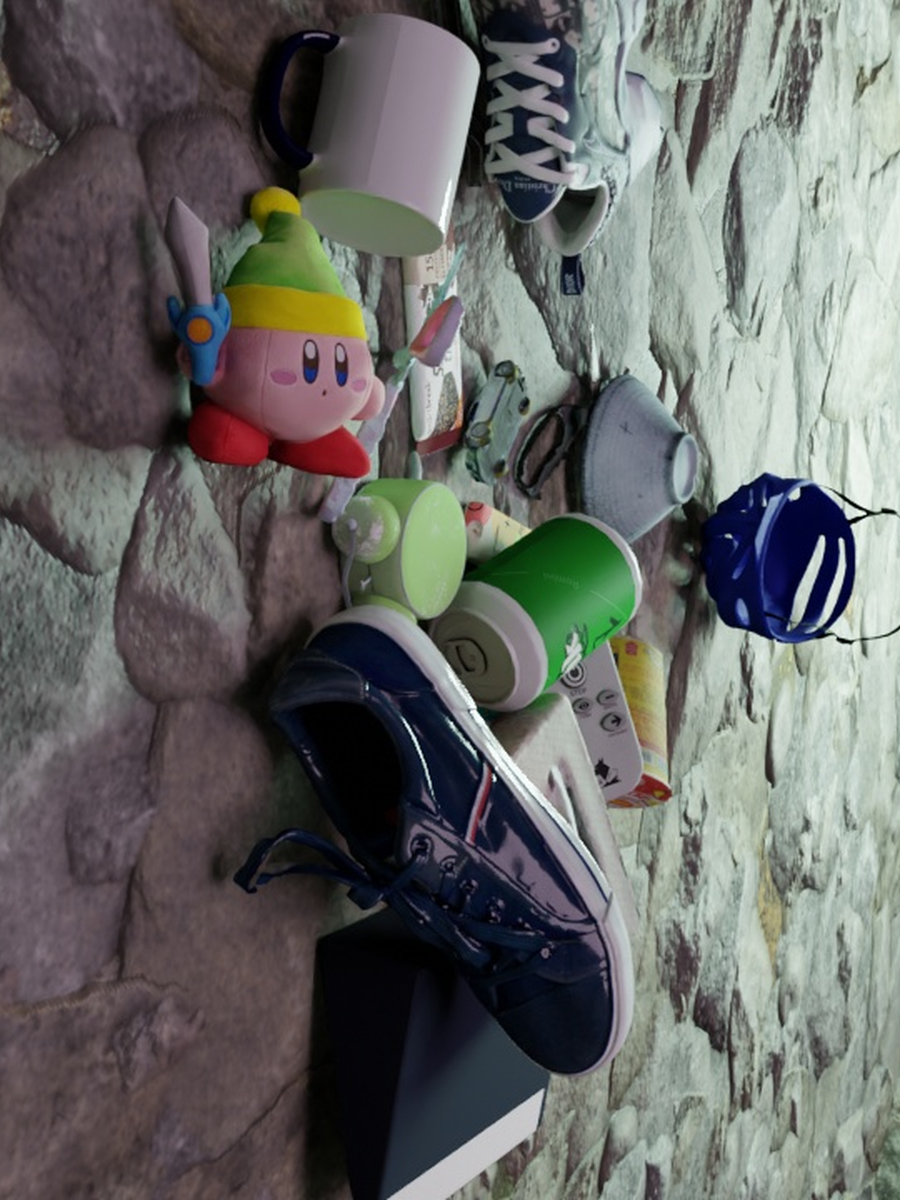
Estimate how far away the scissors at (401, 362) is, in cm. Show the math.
Edges: (426, 255), (330, 524)
Real span across the line of sight ≈ 15.3 cm
Span in the image = √((426 − 330)² + (524 − 255)²) = 286 px
Focal length ≈ 1530 px
Depth = focal length × real span ÷ span in the image = 1530 × 15.3 ÷ 286 = 81.8 cm
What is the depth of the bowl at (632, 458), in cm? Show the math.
Edges: (632, 374), (632, 543)
Real span across the line of sight ≈ 12.9 cm
Span in the image = 543 − 374 = 169 px
Depth = focal length × real span ÷ span in the image = 1530 × 12.9 ÷ 169 = 116.8 cm
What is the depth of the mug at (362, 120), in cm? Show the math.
Edges: (372, 13), (372, 254)
Real span across the line of sight ≈ 12.4 cm
Span in the image = 254 − 13 = 241 px
Depth = focal length × real span ÷ span in the image = 1530 × 12.4 ÷ 241 = 78.7 cm
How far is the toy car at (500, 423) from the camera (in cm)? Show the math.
Edges: (516, 364), (472, 478)
Real span across the line of sight ≈ 7.9 cm
Span in the image = √((516 − 472)² + (478 − 364)²) = 122 px
Depth = focal length × real span ÷ span in the image = 1530 × 7.9 ÷ 122 = 99.1 cm
